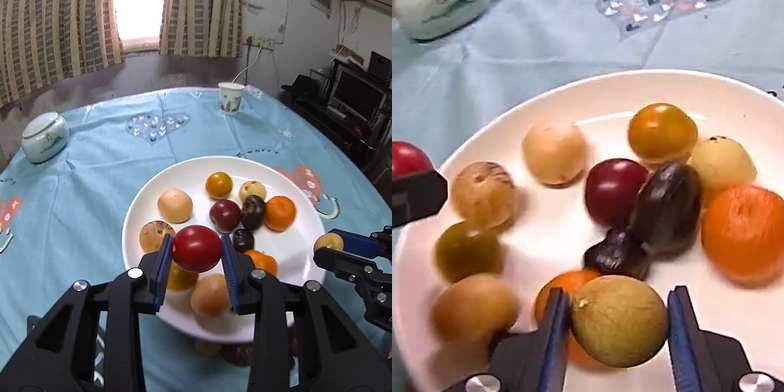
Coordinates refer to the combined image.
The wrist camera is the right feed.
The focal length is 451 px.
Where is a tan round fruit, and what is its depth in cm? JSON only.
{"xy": [621, 321], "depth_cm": 10.9}
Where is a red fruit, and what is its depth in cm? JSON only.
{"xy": [393, 160], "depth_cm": 16.6}
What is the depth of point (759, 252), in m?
0.196
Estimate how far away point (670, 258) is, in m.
0.238
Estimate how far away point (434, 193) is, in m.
0.163
